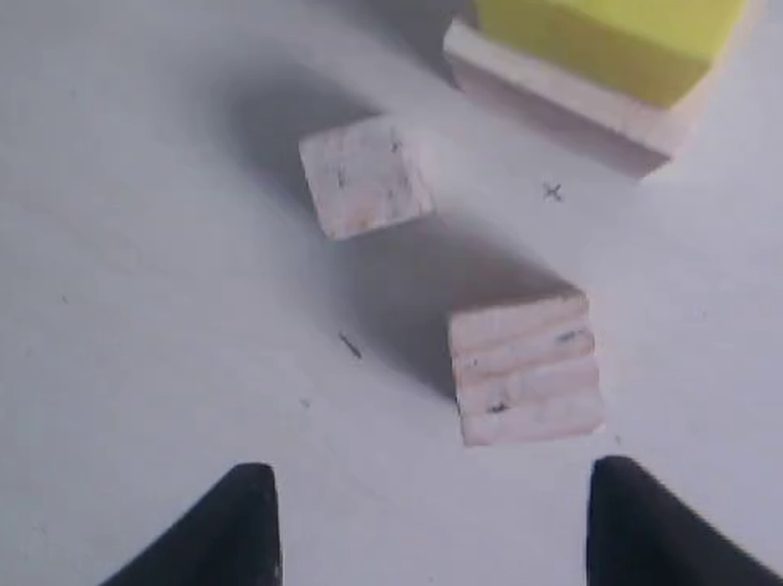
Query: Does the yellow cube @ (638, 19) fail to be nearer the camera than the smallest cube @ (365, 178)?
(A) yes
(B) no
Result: B
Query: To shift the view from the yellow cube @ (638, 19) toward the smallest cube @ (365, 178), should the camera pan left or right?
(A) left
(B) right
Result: A
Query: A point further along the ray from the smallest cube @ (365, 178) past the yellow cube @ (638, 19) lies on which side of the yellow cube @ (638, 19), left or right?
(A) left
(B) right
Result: B
